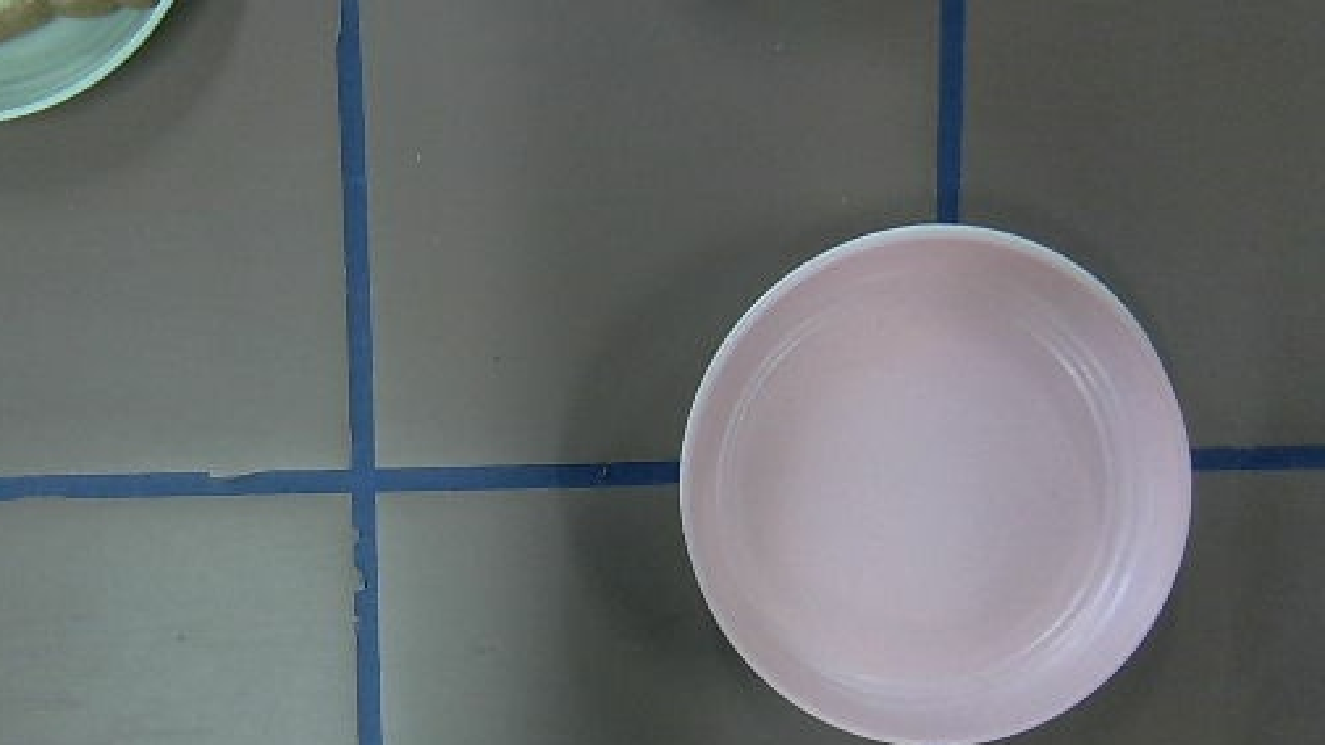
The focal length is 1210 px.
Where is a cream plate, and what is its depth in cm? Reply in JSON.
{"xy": [32, 72], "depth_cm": 48.7}
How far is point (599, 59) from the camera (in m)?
0.495
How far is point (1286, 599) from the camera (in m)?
0.516
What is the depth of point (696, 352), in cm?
50.7
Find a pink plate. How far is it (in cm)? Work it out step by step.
Location: (937, 478)
Edges: (822, 258), (1050, 716)
Size in the image = √((1050 − 822)² + (716 − 258)²) = 512 px
Real size ≈ 21.0 cm
Distance = focal length × real size / size in the image = 1210 × 21.0 / 512 = 49.6 cm
